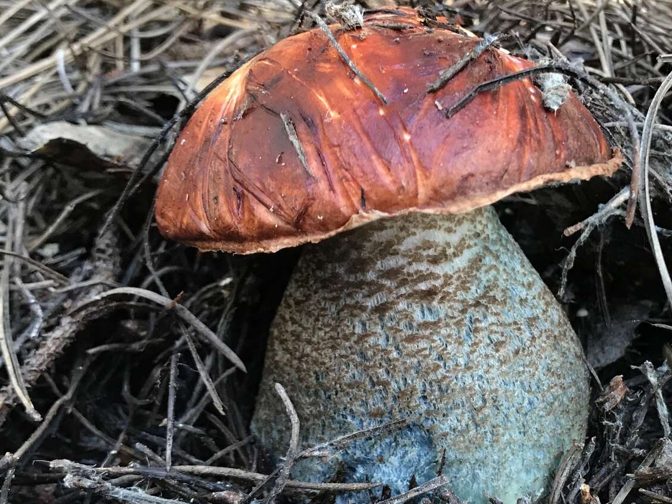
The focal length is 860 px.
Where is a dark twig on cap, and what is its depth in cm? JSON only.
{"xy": [510, 79], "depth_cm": 15.3}
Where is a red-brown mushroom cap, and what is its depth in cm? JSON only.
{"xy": [362, 141], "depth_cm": 14.6}
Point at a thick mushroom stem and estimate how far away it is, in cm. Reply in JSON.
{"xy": [426, 361], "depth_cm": 17.9}
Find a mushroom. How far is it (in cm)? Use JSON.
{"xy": [397, 251], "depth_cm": 17.7}
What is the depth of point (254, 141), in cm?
15.2
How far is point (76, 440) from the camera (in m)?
0.200
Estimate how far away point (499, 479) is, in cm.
18.0
